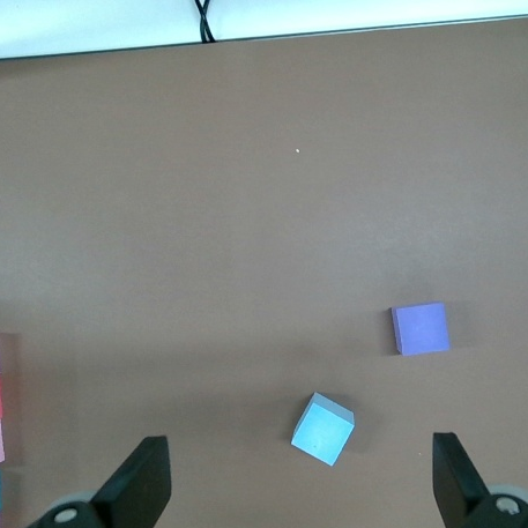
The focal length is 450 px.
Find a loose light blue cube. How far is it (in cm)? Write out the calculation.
Pixel: (322, 428)
Edge pixels: (300, 416), (347, 441)
Size in the image = √((347 - 300)² + (441 - 416)²) = 53 px
Actual size ≈ 6.6 cm
Depth = focal length · actual size / size in the image = 450 · 6.6 / 53 = 56.0 cm
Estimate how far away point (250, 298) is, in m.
0.62
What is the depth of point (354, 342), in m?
0.62
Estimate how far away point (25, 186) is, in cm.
62.8
